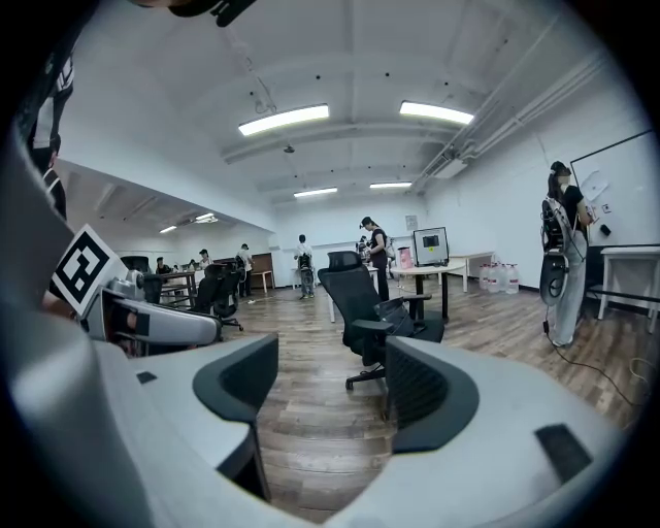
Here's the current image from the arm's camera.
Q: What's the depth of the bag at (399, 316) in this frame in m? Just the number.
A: 0.93
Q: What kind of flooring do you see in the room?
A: Wood-look planks
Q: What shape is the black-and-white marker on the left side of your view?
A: Square
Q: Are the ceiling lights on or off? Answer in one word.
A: On
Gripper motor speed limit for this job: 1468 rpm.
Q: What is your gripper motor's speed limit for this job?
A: 1468 rpm
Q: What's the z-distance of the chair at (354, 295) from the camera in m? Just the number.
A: 1.20
